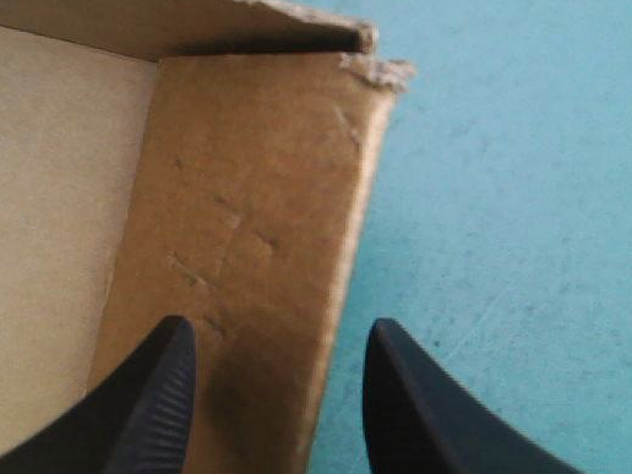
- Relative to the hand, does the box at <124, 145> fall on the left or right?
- Left.
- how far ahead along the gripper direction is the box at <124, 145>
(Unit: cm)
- 9.8 centimetres.
